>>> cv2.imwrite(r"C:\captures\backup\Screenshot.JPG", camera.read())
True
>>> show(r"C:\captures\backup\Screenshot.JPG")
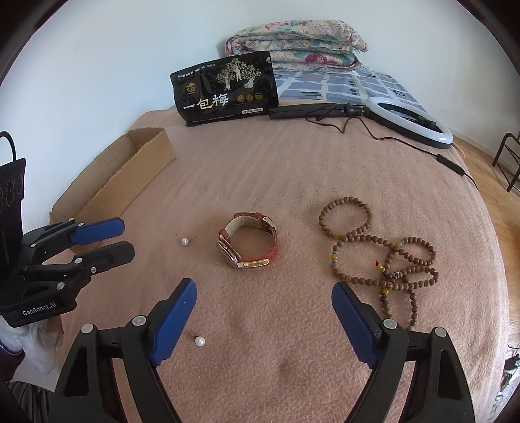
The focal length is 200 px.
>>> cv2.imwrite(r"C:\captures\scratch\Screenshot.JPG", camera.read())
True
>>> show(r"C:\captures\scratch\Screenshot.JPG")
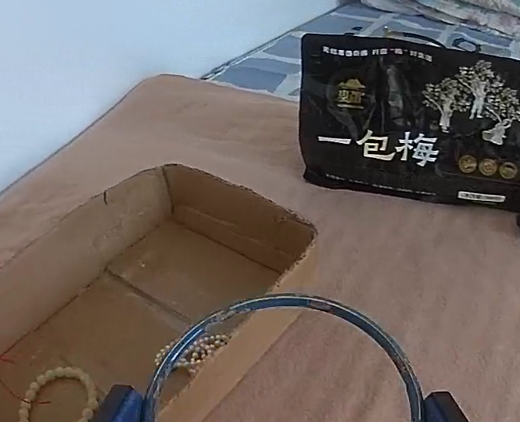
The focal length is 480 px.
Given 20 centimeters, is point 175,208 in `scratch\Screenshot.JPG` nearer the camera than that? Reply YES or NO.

NO

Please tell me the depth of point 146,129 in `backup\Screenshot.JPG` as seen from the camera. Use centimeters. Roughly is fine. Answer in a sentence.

The camera is 32 centimeters from point 146,129 in `backup\Screenshot.JPG`.

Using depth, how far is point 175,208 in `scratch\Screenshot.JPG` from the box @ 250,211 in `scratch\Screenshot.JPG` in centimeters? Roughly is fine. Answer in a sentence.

My estimate is 9 centimeters.

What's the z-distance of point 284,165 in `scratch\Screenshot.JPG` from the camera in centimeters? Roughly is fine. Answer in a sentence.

Point 284,165 in `scratch\Screenshot.JPG` sits about 51 centimeters away.

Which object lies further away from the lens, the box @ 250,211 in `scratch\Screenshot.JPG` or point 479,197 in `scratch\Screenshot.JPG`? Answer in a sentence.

The farther one is point 479,197 in `scratch\Screenshot.JPG`.

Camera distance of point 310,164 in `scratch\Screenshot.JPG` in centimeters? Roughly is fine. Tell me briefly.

About 47 centimeters.

